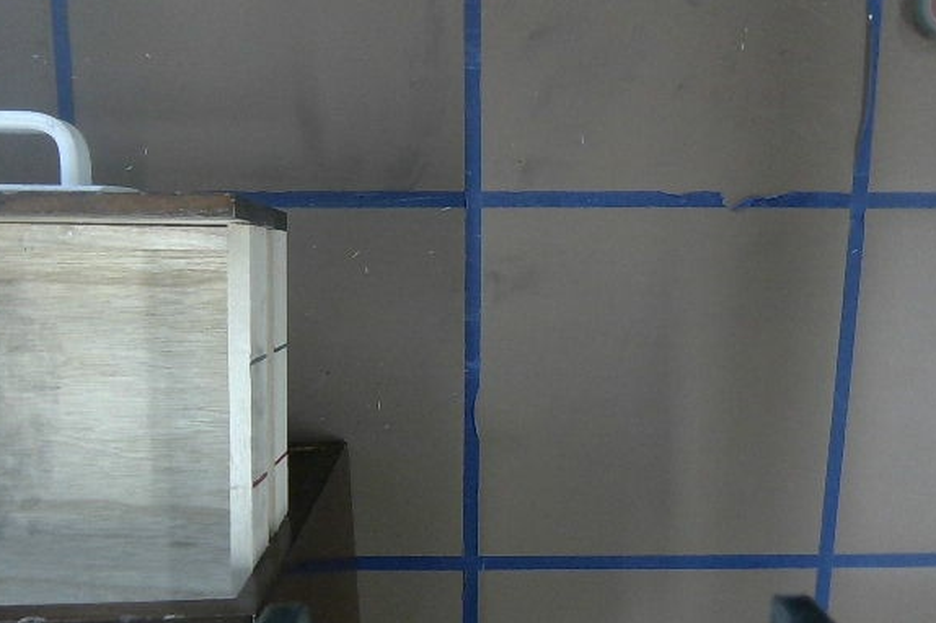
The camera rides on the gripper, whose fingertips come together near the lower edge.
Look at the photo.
To face the scissors at (933, 25) head-on, the hand should translate 9.9 inches to the right and 8.4 inches up.
Depth-wise, along the approach, the scissors at (933, 25) lie in front of the fingers by 11.9 inches.
